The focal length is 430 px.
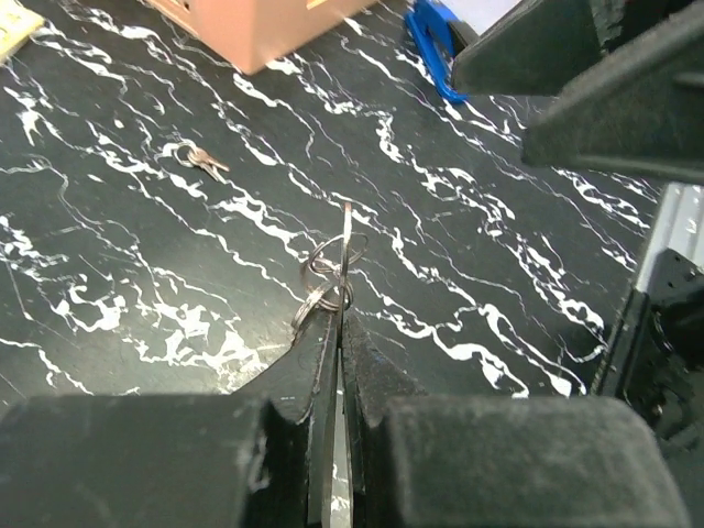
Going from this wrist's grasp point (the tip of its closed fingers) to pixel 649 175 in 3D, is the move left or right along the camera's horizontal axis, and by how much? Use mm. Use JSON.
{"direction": "right", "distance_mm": 82}

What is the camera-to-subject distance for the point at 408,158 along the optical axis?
0.422m

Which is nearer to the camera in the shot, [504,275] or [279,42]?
[504,275]

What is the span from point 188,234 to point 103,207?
0.215 feet

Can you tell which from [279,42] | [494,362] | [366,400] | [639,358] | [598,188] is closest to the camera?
[366,400]

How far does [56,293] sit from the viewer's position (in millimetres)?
283

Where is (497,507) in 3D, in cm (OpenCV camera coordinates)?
(1.0, 1.6, 2.9)

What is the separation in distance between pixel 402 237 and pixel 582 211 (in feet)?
0.705

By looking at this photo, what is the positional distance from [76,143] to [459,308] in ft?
1.100

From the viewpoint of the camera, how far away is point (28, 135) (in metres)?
0.333

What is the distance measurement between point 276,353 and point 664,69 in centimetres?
25.8

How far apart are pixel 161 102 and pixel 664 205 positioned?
1.790 ft

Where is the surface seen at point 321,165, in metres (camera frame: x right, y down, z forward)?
(-0.020, -0.092, 0.391)

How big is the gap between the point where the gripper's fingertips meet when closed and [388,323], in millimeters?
188

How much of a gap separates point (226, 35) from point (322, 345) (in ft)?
1.297

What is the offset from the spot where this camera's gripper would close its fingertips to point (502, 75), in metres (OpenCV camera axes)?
(0.064, -0.094, 0.019)

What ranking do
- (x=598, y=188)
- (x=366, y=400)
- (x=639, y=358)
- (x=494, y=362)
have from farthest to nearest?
(x=598, y=188) > (x=639, y=358) > (x=494, y=362) > (x=366, y=400)

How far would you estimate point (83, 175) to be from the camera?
0.328 m

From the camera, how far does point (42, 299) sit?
279mm

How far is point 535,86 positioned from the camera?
172 mm

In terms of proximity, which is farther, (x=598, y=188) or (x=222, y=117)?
(x=598, y=188)

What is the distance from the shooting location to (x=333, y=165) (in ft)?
1.294

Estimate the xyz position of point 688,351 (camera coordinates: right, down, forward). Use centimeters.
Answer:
(29.6, 7.3, 36.6)

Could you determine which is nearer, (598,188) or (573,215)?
(573,215)

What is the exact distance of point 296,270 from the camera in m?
0.334

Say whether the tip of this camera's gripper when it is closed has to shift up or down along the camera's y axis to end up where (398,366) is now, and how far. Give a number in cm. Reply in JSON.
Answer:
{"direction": "down", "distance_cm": 5.4}

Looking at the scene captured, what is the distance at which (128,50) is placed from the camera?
0.402m
